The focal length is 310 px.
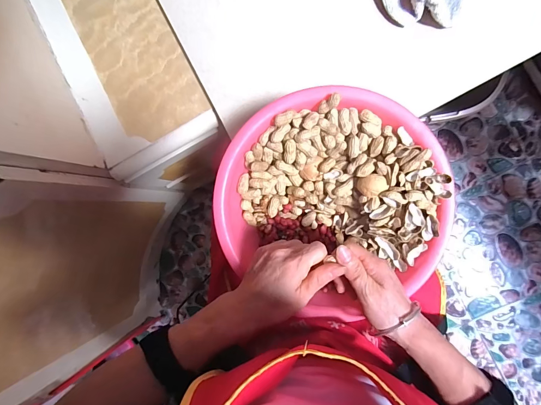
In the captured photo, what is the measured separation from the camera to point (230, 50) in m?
0.46

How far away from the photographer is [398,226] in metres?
0.35

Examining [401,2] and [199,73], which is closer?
[401,2]

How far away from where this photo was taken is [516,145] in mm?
753

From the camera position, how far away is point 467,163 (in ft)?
2.53

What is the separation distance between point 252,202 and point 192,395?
0.22 metres

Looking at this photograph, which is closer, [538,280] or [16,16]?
[16,16]

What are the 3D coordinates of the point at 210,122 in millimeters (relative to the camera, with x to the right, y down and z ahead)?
(-93, -125, 481)

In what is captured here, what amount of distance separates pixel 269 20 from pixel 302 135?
22.9 cm

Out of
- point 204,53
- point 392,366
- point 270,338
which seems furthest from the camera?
point 204,53

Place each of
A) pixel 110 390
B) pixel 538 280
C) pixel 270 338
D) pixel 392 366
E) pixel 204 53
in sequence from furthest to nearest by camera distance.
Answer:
pixel 538 280 > pixel 204 53 > pixel 270 338 > pixel 392 366 > pixel 110 390

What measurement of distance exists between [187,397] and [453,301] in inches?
30.73

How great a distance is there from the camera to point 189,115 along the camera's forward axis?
0.48m

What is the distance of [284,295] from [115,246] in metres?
0.50

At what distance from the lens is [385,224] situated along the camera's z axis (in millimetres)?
362

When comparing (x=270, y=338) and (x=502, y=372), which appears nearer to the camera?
(x=270, y=338)

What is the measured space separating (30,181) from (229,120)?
0.26 m

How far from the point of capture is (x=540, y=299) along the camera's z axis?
0.75m

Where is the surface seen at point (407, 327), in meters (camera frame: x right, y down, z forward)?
(0.131, 0.119, 0.292)

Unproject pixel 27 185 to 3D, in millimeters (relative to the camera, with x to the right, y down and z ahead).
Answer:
(-296, -21, 382)

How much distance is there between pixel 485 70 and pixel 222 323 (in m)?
0.46

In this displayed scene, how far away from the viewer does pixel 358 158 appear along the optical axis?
0.36 m

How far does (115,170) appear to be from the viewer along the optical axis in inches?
19.84
